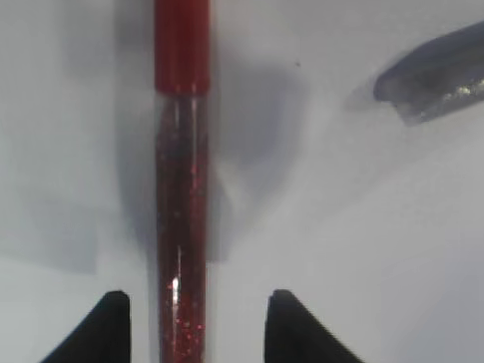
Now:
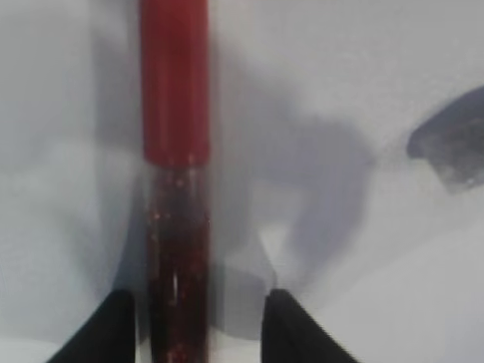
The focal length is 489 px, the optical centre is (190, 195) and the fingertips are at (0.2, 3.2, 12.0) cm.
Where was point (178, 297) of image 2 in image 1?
[182, 210]
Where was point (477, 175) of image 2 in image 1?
[428, 108]
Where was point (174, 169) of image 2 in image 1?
[179, 98]
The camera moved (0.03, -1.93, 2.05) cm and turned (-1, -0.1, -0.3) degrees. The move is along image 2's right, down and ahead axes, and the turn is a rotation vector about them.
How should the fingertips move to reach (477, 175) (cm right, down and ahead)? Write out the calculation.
Match in image 1: (428, 108)
Lens distortion: small
Without the rotation = (428, 108) rotated by (1, 0.1, 0.3) degrees = (430, 100)
Parallax in y = 100 - 175 = -75 px
Pixels from centre = 100 - 195 = -95 px
Depth = (focal length * move down - pixels from centre * move ahead) / parallax = (489 * (-1.93) - (-95) * 2.05) / (-75) = (-943.77 - (-194.75)) / (-75) = -749.02 / (-75) = 10.0 cm
Right of the camera = (x - centre x) * depth / focal length = (477 - 190) * 10.0 / 489 = 5.9 cm
Down from the camera = (y - centre y) * depth / focal length = (175 - 195) * 10.0 / 489 = -0.4 cm
Offset = (right, down, depth) - fingertips = (5.9, -0.4, 10.0) - (0.2, 3.2, 12.0) = (5.7, -3.6, -2.0) cm
Between the fingers? no
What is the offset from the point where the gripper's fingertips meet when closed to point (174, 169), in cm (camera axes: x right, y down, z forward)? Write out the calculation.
Match in image 1: (179, 98)
Lens distortion: small
Without the rotation = (179, 98) rotated by (1, 0.1, 0.3) degrees = (180, 89)
Parallax in y = 89 - 169 = -80 px
Pixels from centre = 89 - 195 = -106 px
Depth = (focal length * move down - pixels from centre * move ahead) / parallax = (489 * (-1.93) - (-106) * 2.05) / (-80) = (-943.77 - (-217.3)) / (-80) = -726.47 / (-80) = 9.1 cm
Right of the camera = (x - centre x) * depth / focal length = (174 - 190) * 9.1 / 489 = -0.3 cm
Down from the camera = (y - centre y) * depth / focal length = (169 - 195) * 9.1 / 489 = -0.5 cm
Offset = (right, down, depth) - fingertips = (-0.3, -0.5, 9.1) - (0.2, 3.2, 12.0) = (-0.5, -3.7, -2.9) cm
Between the fingers? no
